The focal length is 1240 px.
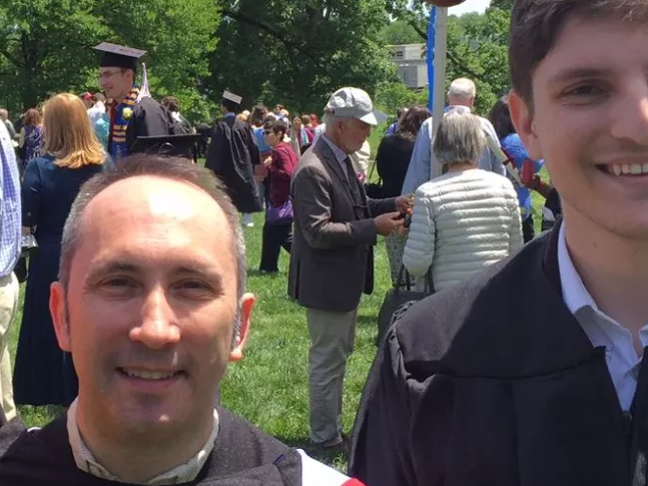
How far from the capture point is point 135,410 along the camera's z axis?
72.8 inches

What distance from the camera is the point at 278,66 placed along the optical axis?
107 ft

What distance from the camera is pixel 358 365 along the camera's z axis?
8967 millimetres

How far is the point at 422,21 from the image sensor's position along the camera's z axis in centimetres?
3687

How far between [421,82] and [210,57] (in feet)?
44.6

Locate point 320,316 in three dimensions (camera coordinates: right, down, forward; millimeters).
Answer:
(-24, 401, 6948)

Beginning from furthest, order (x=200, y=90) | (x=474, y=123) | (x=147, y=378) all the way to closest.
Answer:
(x=200, y=90) → (x=474, y=123) → (x=147, y=378)

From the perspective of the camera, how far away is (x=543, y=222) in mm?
12700

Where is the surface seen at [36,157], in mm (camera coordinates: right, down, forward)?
(-1724, -511, 7327)

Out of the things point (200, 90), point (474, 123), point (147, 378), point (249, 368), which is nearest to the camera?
point (147, 378)

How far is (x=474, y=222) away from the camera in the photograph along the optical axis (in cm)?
650

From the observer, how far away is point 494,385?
2.02 meters

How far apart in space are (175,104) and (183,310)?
18.6 metres

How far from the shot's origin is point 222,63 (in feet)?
106

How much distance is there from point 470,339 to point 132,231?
58cm

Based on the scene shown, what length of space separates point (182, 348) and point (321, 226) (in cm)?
495

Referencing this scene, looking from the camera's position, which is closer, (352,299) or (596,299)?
(596,299)

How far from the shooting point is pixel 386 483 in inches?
84.5

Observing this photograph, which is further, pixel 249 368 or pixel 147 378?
pixel 249 368

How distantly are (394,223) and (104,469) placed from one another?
5296 mm

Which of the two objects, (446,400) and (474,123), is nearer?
(446,400)

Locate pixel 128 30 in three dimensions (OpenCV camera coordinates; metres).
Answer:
(-4.16, -4.56, 26.25)

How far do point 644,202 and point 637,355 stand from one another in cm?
26
